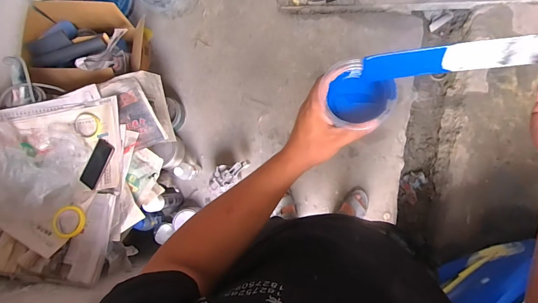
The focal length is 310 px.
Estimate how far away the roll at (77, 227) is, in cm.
98.5
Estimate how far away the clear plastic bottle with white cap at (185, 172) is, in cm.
125.7
